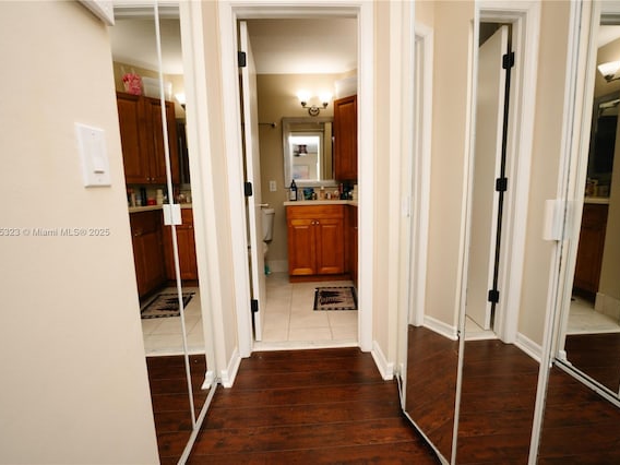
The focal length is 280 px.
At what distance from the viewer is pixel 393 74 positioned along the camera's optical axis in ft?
4.47

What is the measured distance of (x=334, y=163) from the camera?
3.74 meters

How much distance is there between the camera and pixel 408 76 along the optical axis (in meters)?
1.24

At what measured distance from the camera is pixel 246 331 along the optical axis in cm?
186

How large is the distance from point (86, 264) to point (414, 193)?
119cm

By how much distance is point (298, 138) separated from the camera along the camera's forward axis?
3.74 meters

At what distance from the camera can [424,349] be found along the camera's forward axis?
1.32 m

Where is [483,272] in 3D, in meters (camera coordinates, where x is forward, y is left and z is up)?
(0.94, -0.59, -0.14)

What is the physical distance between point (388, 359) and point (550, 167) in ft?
4.15

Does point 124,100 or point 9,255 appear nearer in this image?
point 9,255

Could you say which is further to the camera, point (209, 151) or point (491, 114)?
point (209, 151)

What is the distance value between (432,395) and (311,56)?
3.43m

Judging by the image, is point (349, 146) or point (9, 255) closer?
point (9, 255)

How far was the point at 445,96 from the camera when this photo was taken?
1087mm

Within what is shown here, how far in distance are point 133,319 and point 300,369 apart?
124 cm

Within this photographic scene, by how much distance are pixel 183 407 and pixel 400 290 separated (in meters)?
1.13

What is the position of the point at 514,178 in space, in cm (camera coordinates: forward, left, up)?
(84, -63, 17)

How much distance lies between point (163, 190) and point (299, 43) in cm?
262

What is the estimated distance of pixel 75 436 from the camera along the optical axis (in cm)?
57

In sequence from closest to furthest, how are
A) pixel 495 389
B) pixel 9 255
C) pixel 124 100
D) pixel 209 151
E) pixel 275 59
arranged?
pixel 9 255 → pixel 124 100 → pixel 495 389 → pixel 209 151 → pixel 275 59

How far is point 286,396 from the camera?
1.50 meters

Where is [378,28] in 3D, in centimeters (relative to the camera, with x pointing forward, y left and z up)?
(159, -39, 116)

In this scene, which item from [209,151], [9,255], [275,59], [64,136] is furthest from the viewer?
[275,59]
